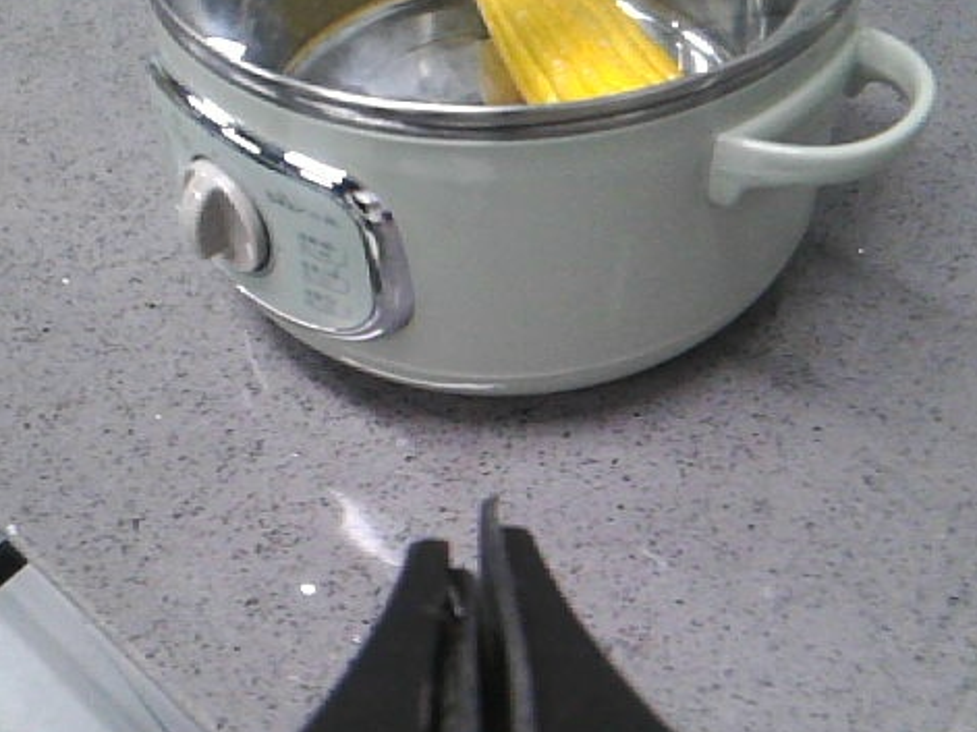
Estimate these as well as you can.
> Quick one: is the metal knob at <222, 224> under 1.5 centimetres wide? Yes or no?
No.
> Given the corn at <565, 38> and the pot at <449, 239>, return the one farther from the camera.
The corn.
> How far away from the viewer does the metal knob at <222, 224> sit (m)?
0.324 metres.
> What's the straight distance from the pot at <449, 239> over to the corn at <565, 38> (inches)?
4.5 inches.
